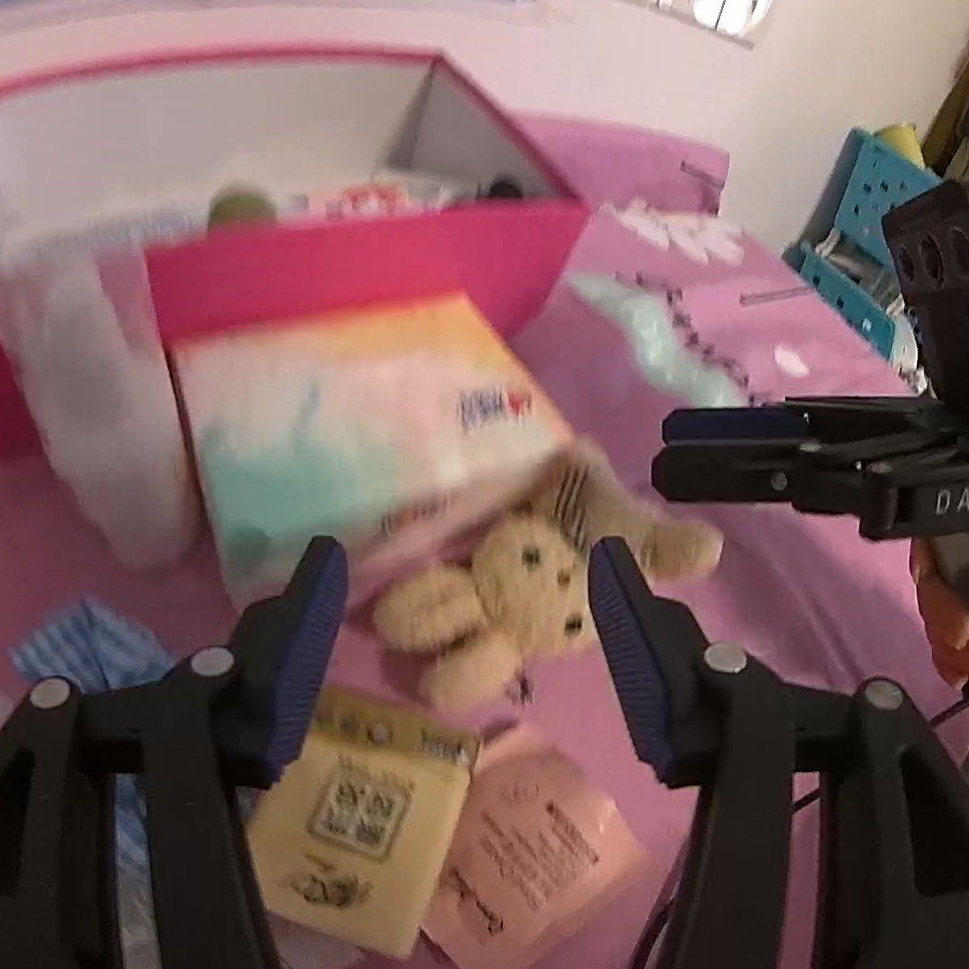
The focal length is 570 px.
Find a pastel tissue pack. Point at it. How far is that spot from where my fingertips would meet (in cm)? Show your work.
Where the fingertips would meet: at (464, 557), depth: about 13.1 cm
Pastel tissue pack: at (382, 430), depth: about 17.8 cm
Forward = object depth - fingertip depth = 17.8 - 13.1 = 4.7 cm
Right of the fingertips: about -2.6 cm
Down from the fingertips: about -2.8 cm
Distance = sqrt(forward^2 + right^2 + down^2) = sqrt(4.7^2 + (-2.6)^2 + (-2.8)^2) = 6.1 cm
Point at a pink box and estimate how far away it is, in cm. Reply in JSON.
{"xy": [52, 157], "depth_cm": 24.1}
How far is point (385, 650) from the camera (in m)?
0.186
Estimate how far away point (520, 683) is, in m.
0.188
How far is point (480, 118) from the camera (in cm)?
29.4
